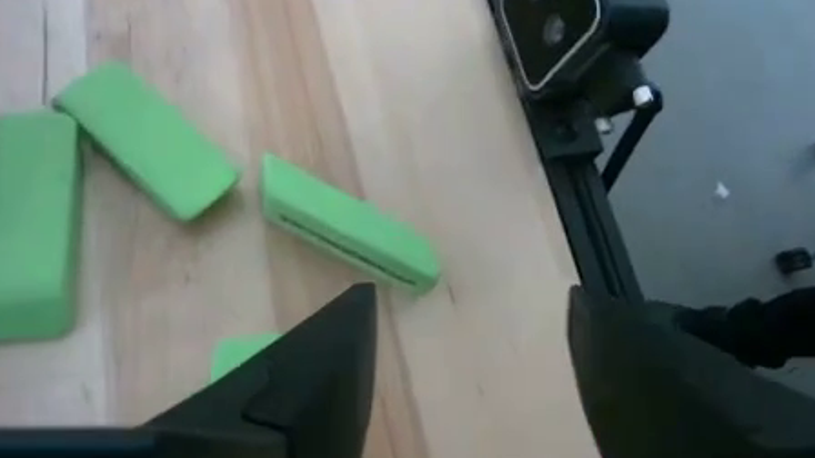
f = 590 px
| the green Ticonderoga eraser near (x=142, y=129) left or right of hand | left |
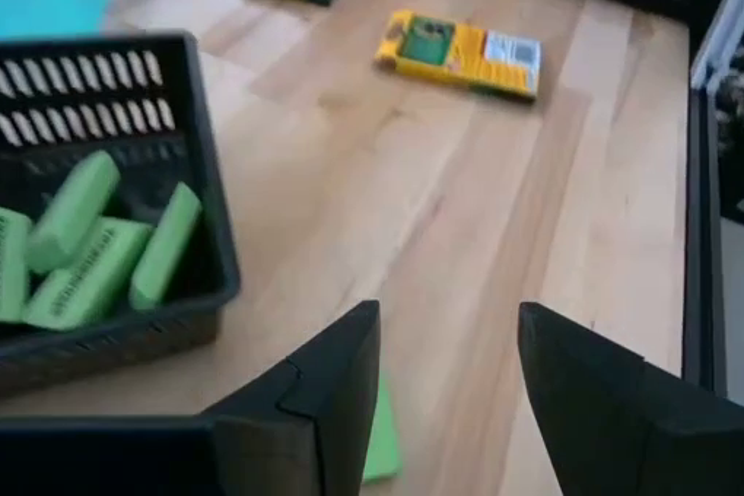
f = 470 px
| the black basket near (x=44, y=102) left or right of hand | left |
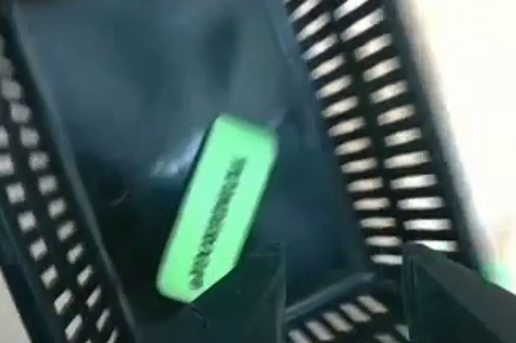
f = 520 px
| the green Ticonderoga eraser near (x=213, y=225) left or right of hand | left |
